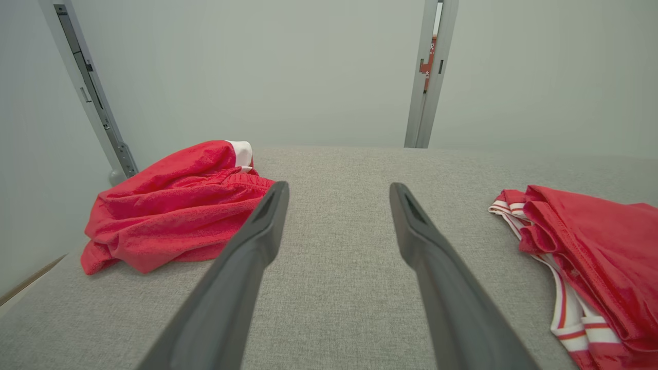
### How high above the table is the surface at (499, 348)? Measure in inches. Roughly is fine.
~6 inches

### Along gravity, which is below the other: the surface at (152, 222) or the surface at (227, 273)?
the surface at (152, 222)

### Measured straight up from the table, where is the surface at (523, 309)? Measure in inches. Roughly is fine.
~0 inches

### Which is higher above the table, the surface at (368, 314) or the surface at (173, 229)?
the surface at (173, 229)

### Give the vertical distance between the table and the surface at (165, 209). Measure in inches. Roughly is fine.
~2 inches

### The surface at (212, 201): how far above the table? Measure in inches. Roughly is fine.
~2 inches

